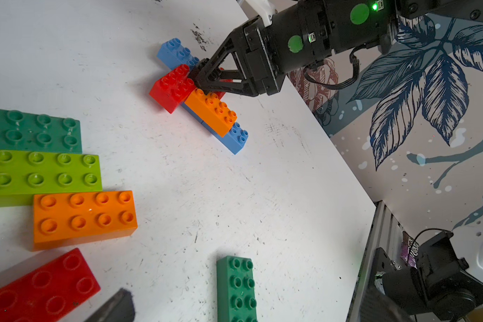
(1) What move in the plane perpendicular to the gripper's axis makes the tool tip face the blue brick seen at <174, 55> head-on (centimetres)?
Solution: left: 9.5 cm, up: 6.7 cm
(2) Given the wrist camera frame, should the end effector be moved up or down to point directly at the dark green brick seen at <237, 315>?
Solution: down
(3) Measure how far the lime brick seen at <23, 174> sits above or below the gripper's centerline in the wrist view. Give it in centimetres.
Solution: up: 1.0 cm
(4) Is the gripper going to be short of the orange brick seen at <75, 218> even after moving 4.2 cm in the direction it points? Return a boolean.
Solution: true
